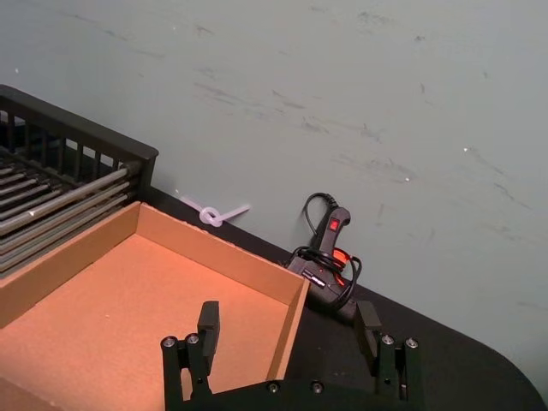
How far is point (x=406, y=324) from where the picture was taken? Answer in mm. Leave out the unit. 398
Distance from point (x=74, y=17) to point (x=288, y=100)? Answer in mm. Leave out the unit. 300
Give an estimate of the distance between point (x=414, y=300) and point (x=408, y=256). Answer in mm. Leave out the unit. 64
